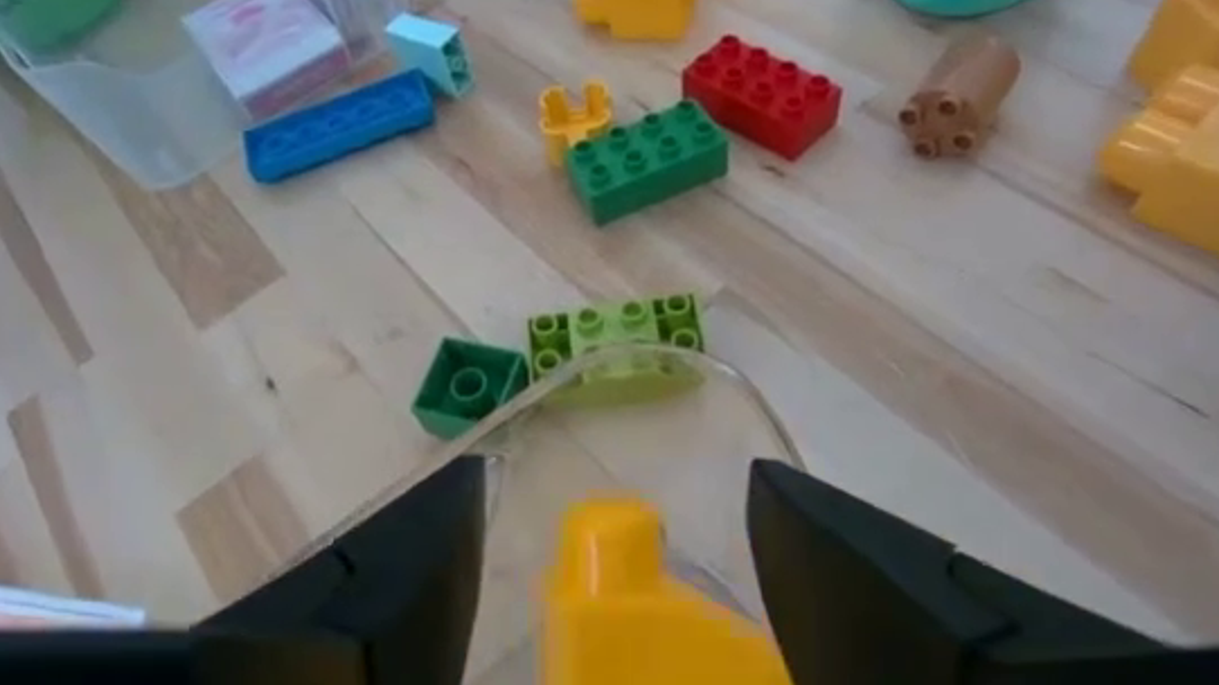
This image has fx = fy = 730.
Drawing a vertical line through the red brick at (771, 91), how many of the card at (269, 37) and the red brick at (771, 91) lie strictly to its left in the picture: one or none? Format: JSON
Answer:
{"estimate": "one"}
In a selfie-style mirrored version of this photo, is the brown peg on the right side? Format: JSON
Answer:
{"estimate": "no"}
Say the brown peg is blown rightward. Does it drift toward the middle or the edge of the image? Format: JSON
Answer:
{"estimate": "the edge"}
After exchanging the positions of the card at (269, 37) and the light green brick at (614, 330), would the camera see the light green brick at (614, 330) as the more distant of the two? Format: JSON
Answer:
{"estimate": "yes"}
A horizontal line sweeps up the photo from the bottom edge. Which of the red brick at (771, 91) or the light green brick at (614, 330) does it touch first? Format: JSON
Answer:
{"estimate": "the light green brick"}
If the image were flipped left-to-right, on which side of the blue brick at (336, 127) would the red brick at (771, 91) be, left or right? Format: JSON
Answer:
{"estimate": "left"}
